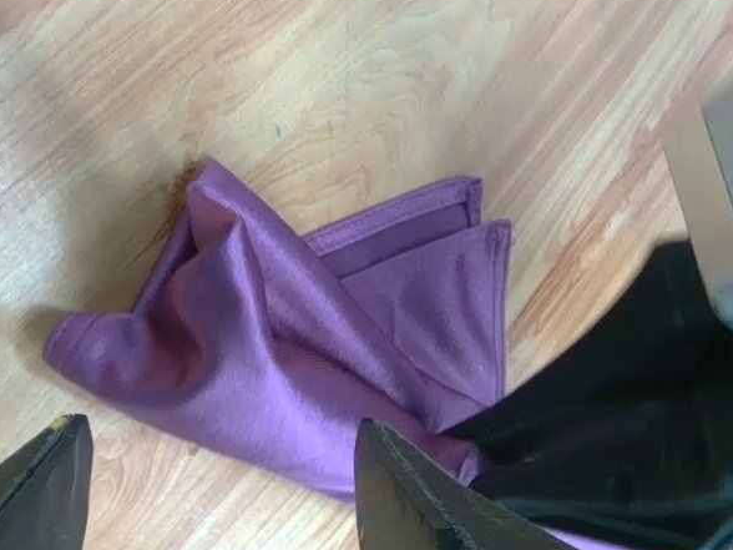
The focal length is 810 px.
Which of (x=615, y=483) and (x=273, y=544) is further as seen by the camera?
(x=273, y=544)

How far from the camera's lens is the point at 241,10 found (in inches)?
8.35

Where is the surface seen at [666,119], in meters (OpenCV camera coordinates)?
(0.132, -0.069, 0.399)

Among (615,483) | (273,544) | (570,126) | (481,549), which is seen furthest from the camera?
(570,126)

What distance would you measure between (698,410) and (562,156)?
0.17 meters

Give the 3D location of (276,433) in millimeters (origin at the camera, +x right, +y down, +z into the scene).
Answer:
(-24, 42, 210)

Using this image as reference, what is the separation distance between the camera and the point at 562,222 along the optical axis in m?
0.35

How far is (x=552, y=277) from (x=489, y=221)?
5.4cm

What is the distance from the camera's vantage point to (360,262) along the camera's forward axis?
25.8 cm

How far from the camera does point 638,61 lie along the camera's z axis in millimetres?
372

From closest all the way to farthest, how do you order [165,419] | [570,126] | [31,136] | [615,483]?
1. [31,136]
2. [165,419]
3. [615,483]
4. [570,126]

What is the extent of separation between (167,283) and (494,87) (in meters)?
0.15

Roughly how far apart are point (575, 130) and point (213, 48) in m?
0.18

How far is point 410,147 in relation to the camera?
27.0cm

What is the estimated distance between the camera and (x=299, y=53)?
23.0cm

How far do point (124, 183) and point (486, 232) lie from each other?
0.493ft

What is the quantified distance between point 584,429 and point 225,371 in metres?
0.10

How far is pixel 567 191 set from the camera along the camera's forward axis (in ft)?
1.13

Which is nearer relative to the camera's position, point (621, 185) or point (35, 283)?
point (35, 283)

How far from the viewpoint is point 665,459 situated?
0.20 meters

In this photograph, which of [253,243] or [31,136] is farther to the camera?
[253,243]

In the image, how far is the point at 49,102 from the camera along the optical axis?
0.17 meters

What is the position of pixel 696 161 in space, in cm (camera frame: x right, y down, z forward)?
(5.6, -1.9, 15.3)
